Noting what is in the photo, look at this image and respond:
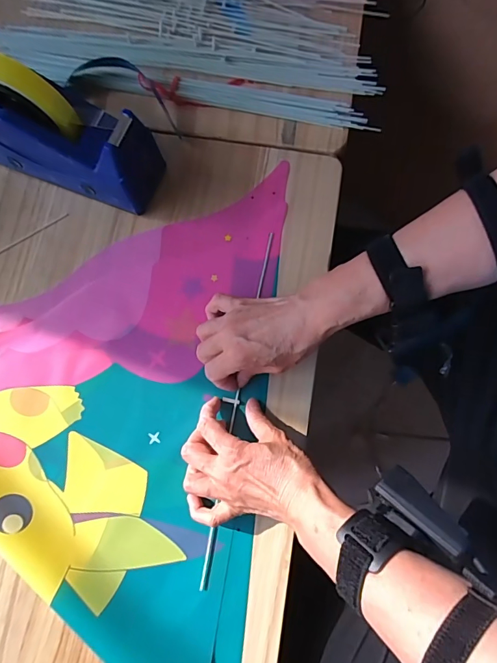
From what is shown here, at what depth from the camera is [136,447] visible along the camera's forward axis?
0.408 metres

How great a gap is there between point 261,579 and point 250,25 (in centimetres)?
62.1

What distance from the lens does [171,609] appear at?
36.9 cm

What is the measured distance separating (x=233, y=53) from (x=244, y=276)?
0.927 ft

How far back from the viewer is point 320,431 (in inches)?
35.42

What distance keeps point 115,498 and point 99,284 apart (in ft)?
0.719

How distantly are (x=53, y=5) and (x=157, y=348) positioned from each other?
0.467 m

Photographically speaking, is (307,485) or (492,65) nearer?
(307,485)

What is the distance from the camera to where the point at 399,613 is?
237 millimetres

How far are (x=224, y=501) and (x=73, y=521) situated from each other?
0.152 m

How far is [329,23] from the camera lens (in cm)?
50.9

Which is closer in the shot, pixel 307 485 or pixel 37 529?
pixel 307 485

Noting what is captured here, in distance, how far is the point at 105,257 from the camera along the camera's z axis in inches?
17.60

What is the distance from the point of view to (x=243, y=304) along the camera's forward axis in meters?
0.381

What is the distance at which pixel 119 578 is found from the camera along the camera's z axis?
1.240 feet

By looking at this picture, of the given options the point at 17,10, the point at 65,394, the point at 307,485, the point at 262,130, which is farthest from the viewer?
the point at 17,10

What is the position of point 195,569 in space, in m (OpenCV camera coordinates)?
(-0.049, 0.222, 0.382)

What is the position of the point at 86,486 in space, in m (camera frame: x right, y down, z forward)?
(-0.157, 0.151, 0.400)

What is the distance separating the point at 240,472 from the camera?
0.340 metres

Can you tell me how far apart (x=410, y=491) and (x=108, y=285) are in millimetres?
348

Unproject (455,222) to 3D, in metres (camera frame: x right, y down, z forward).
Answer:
(0.144, -0.075, 0.284)

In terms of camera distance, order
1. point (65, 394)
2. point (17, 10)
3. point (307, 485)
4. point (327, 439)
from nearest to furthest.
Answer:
point (307, 485) < point (65, 394) < point (17, 10) < point (327, 439)

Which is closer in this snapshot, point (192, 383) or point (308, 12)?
point (192, 383)
